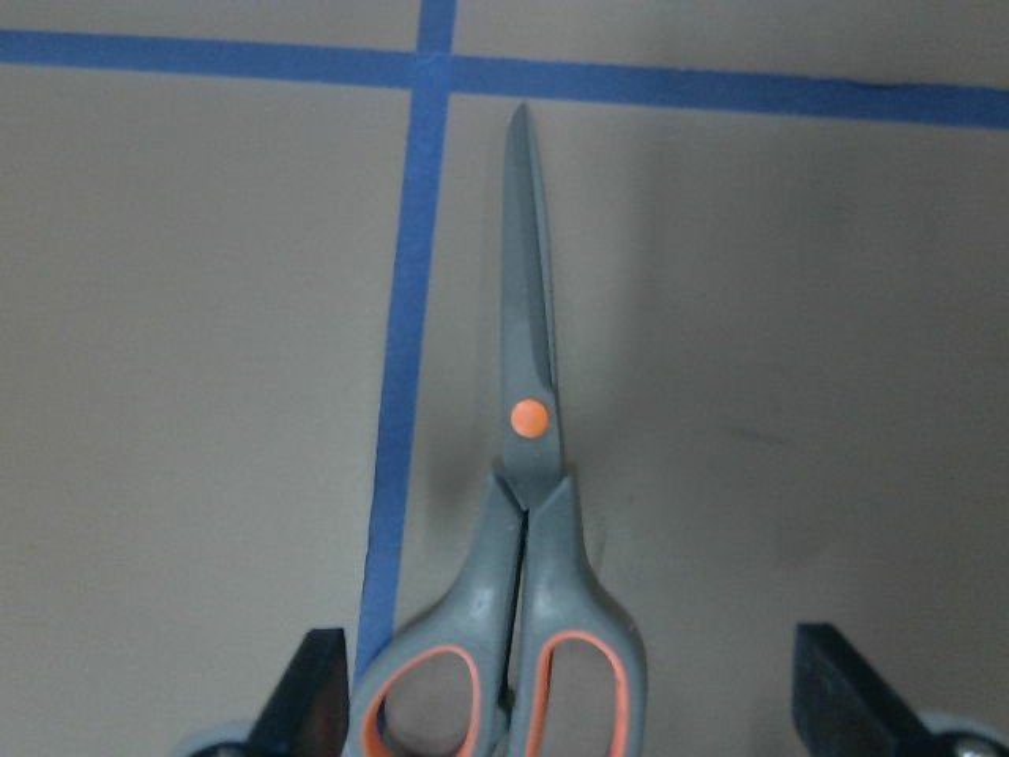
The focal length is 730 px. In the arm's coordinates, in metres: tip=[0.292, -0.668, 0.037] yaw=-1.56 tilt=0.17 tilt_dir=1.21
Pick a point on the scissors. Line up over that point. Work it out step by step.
Scissors: pixel (527, 536)
Where the gripper would land: (574, 594)
Error right in the image ≈ -0.013 m
Error up in the image ≈ 0.014 m
Image right, in the arm's axes = (cos(yaw), sin(yaw)) = (cos(-1.56), sin(-1.56)) = (0.011, -1.000)
Image up, in the arm's axes = (-sin(yaw), cos(yaw)) = (1.000, 0.011)
Move = error right × image right + error up × image up = -0.013 × (0.011, -1.000) + 0.014 × (1.000, 0.011) = (0.014, 0.013) m
New position = tip + move = (0.292, -0.668) + (0.014, 0.013) = (0.306, -0.655) m
Distance to move = √(0.014² + 0.013²) = 0.019 m
Lined up before the move (within 0.02 m)? 0.019 < 0.02, so yes
